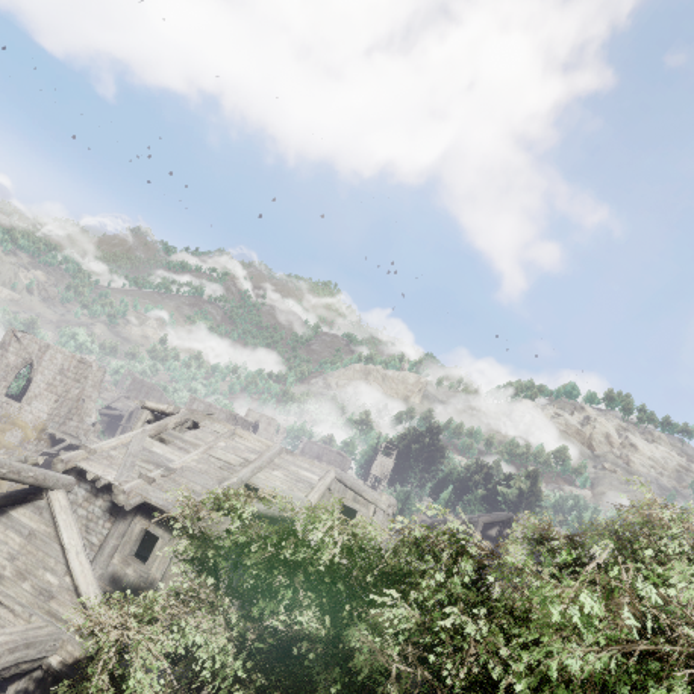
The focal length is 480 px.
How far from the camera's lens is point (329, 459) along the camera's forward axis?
50121 millimetres

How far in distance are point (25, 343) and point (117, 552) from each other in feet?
75.1

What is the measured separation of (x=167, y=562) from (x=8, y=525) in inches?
176

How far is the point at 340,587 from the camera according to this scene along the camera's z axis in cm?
736

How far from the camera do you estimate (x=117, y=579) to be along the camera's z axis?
14.1 metres

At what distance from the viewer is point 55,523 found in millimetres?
11310

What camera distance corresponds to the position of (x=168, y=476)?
15717 millimetres

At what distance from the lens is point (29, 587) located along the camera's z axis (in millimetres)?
10900

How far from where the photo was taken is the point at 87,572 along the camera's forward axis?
1077cm

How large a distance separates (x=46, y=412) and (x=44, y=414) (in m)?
0.13

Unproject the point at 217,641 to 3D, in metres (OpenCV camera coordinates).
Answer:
(-1.91, 4.32, 6.84)

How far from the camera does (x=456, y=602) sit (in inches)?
227

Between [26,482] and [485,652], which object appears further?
[26,482]

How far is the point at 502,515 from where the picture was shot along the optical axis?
3551cm

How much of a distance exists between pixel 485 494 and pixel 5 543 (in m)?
75.3

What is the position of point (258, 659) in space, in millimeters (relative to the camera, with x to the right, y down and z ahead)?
(-1386, 4848, 7248)

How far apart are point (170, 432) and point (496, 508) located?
6844 centimetres

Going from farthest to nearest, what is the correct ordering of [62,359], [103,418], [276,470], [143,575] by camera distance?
[103,418] > [62,359] > [276,470] > [143,575]

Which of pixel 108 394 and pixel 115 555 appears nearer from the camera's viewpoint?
pixel 115 555

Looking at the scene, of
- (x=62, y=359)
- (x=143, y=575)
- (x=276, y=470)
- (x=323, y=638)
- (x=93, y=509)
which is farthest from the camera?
(x=62, y=359)

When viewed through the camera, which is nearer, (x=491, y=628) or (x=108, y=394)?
(x=491, y=628)

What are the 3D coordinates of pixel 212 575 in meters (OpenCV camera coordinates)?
(-2.60, 4.40, 9.02)

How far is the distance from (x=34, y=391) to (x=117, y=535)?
2037cm
